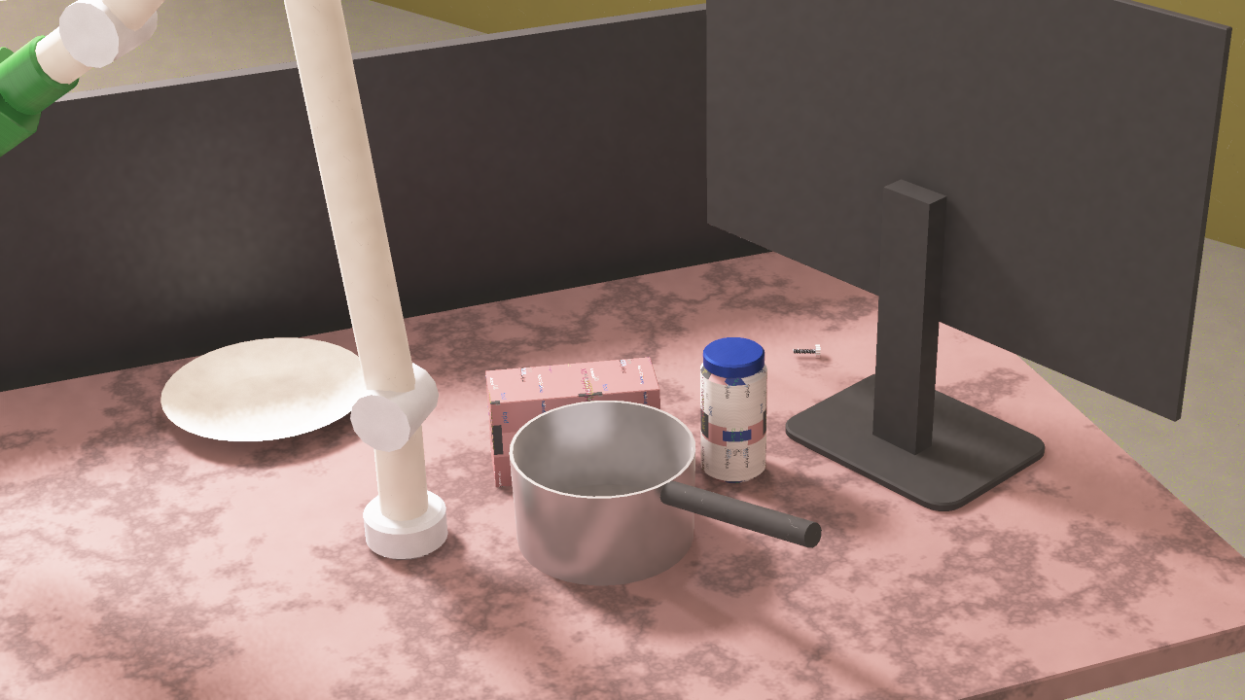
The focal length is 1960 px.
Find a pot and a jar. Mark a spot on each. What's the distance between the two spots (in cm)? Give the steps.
Pot: pixel (616, 466), depth: about 189.1 cm
Jar: pixel (733, 409), depth: about 185.8 cm
Gap in the image plane: about 12.5 cm
Depth gap = 189.1 - 185.8 = 3.3 cm
Total distance = sqrt(gap in the image plane^2 + depth gap^2) = sqrt(12.5^2 + 3.3^2) = 12.9 cm
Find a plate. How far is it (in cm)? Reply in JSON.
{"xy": [264, 389], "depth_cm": 208.0}
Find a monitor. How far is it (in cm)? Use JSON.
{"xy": [973, 200], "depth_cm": 178.8}
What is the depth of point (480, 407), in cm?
204.3
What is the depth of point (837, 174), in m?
1.91
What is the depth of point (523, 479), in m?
1.75
